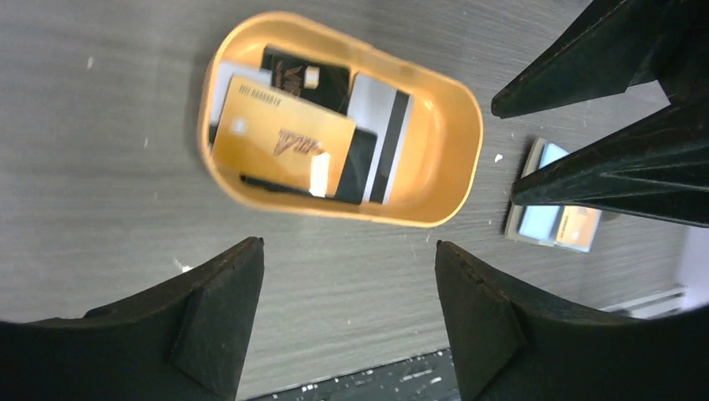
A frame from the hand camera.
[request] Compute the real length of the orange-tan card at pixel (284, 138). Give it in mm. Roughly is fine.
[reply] The longest measurement of the orange-tan card at pixel (284, 138) is around 84 mm.
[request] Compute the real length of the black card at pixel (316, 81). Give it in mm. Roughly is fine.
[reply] The longest measurement of the black card at pixel (316, 81) is around 52 mm.
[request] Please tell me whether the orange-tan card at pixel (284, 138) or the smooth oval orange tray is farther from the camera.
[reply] Of the two, the orange-tan card at pixel (284, 138) and the smooth oval orange tray, the farther is the smooth oval orange tray.
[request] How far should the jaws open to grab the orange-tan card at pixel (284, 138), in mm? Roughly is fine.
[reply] The orange-tan card at pixel (284, 138) measures 54 mm across.
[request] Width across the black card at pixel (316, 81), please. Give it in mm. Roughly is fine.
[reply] The width across the black card at pixel (316, 81) works out to 23 mm.
